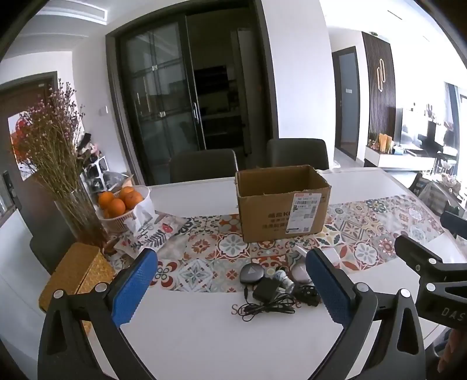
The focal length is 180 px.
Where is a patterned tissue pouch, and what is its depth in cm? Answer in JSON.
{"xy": [151, 231], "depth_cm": 48.7}
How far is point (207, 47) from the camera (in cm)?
134.7
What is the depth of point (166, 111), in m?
1.550
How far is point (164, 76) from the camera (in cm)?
135.0
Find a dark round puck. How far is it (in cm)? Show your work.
Location: (252, 271)
Edges: (239, 274), (265, 274)
Size in the image = 265 - 239 = 26 px
Physical size: about 5.7 cm
Depth = focal length * physical size / size in the image = 180 * 5.7 / 26 = 39.5 cm
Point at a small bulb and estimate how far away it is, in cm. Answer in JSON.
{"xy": [283, 279], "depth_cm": 34.9}
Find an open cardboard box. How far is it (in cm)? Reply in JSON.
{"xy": [281, 201], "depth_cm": 41.7}
